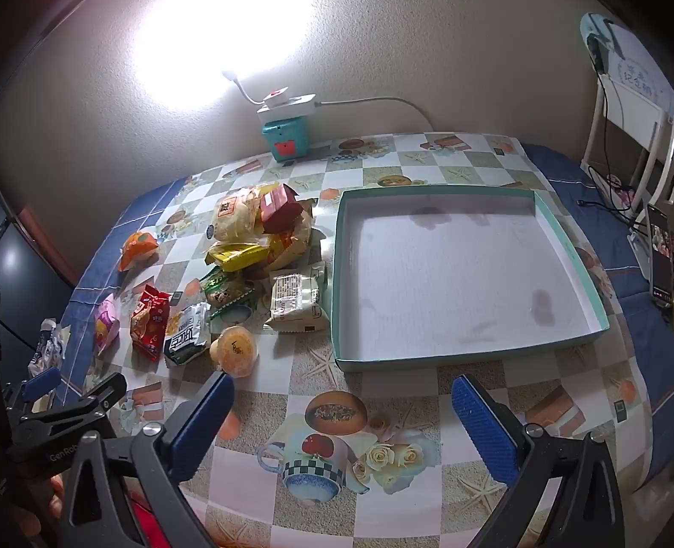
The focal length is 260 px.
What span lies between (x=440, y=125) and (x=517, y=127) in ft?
0.657

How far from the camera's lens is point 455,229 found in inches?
12.09

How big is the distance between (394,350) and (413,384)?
1.39 inches

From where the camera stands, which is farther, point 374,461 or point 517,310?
point 517,310

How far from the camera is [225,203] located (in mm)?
316

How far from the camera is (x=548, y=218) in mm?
271

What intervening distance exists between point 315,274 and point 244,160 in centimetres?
44.4

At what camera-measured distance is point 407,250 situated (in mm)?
296

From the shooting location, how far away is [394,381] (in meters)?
0.210

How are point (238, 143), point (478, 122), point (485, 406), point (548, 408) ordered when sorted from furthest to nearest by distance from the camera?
point (238, 143) → point (478, 122) → point (548, 408) → point (485, 406)

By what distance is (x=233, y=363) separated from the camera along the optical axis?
22.1 cm

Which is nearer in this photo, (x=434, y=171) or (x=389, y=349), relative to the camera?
(x=389, y=349)

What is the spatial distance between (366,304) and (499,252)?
0.178 m

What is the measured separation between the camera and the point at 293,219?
29.8cm

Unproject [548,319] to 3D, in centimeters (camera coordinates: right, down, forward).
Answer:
(22.4, 4.3, 20.8)

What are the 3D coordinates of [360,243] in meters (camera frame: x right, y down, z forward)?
(0.028, -0.037, 0.315)

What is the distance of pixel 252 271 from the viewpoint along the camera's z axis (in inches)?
12.74

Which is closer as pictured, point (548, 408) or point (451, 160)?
point (548, 408)

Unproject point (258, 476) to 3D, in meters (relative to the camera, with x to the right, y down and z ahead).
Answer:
(-0.068, 0.170, 0.166)

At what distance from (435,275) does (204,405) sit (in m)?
0.251

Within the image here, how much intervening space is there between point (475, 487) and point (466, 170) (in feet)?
1.474

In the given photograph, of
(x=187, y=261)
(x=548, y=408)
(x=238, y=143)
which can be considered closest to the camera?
(x=548, y=408)

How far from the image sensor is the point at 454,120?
1.534ft
